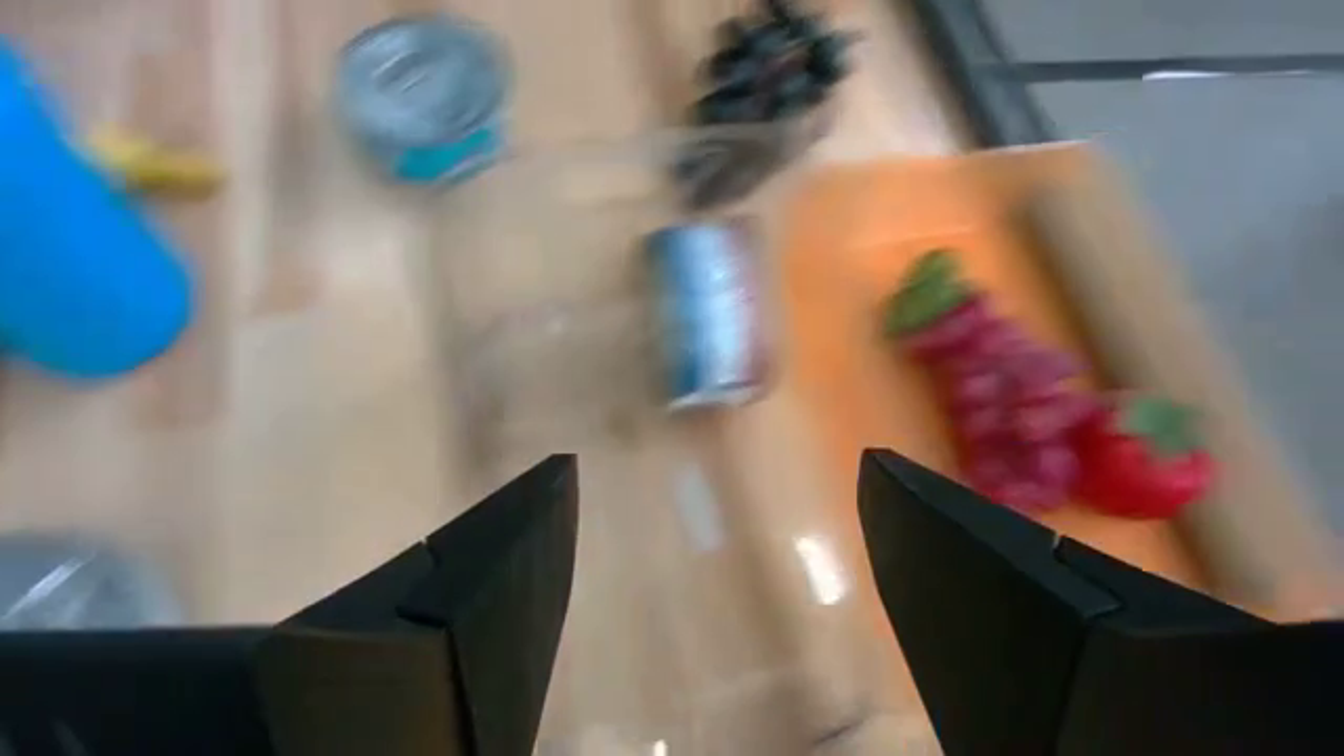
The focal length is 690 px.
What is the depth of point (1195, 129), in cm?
188.5
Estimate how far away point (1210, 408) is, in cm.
34.3
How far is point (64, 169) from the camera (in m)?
0.221
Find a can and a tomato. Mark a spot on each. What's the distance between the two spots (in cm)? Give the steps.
Can: at (423, 85), depth ~ 34.9 cm
Tomato: at (1145, 460), depth ~ 31.2 cm
Gap across the image ~ 39.4 cm
Depth gap = 34.9 - 31.2 = 3.7 cm
Total distance = sqrt(gap across the image**2 + depth gap**2) = sqrt(39.4**2 + 3.7**2) = 39.6 cm
